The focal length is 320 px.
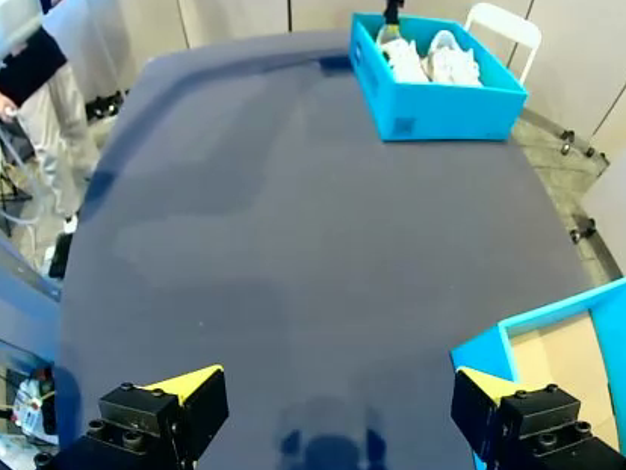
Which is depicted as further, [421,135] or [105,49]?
[105,49]

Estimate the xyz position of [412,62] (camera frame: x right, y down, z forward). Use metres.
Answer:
(0.207, -0.382, 0.601)

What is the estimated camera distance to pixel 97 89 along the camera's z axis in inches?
76.63

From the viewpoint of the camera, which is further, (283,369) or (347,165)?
(347,165)

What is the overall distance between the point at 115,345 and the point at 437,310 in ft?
1.62

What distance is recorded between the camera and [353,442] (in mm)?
337

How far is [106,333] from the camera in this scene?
416 mm

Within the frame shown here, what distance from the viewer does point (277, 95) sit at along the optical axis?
68.8cm

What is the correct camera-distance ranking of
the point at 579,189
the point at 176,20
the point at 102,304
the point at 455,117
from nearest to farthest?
the point at 102,304 → the point at 455,117 → the point at 579,189 → the point at 176,20

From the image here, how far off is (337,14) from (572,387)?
79.19 inches

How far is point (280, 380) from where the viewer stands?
0.38 m

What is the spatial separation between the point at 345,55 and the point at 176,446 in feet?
3.05

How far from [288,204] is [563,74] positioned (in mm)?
2178

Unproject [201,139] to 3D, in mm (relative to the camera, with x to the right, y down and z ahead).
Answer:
(-235, -201, 621)

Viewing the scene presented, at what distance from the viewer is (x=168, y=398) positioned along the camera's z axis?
74 mm

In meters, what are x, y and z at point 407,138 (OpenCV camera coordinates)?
(0.184, -0.195, 0.594)

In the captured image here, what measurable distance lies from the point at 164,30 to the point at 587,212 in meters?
2.89

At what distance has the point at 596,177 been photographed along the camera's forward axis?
1597 millimetres

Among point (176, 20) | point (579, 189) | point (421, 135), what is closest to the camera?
point (421, 135)

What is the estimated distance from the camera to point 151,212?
53.1 centimetres

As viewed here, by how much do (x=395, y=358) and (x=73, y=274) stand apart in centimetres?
57.6

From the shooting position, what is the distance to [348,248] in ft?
1.57

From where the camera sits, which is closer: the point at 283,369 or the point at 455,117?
the point at 283,369
